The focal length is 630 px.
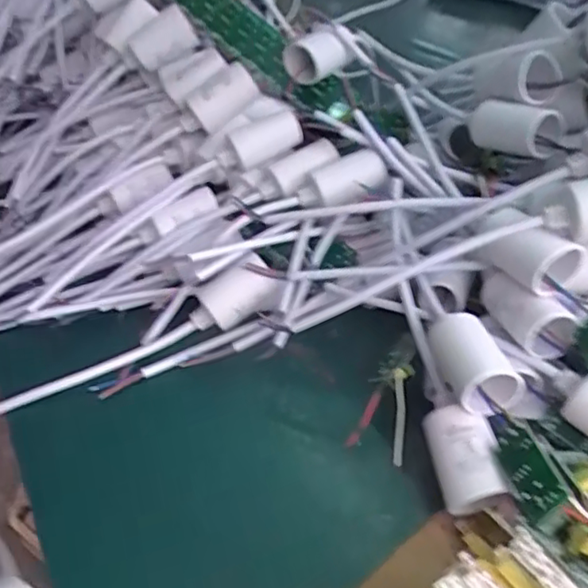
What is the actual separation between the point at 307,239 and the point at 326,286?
1.43 inches

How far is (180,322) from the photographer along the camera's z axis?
377mm

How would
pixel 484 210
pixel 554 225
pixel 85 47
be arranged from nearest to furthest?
pixel 554 225 → pixel 484 210 → pixel 85 47

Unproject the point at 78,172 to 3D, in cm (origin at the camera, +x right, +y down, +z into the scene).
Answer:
(-17.1, -9.6, 49.9)

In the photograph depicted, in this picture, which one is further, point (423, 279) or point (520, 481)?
point (423, 279)

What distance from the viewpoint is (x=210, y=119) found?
1.342ft

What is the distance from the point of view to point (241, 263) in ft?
1.224

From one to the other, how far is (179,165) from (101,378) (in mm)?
165

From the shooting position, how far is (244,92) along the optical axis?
15.96 inches

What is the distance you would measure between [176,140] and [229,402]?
181 millimetres

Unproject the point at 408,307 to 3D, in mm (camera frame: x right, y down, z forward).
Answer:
(61, 7, 333)

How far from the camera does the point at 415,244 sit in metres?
0.339

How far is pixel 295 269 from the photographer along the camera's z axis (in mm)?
363

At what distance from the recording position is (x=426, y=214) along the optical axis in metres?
0.344

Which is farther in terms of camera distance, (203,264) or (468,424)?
(203,264)

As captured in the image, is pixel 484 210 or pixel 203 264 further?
pixel 203 264

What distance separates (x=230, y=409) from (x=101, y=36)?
31.4 cm

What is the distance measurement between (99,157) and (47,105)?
0.540ft

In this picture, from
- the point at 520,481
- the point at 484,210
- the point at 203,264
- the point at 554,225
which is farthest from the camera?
the point at 203,264

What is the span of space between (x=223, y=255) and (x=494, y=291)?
0.500ft

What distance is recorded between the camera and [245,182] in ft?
1.361

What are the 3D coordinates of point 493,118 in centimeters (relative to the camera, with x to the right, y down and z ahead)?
(11.1, -9.8, 35.1)

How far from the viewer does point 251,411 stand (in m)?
0.390
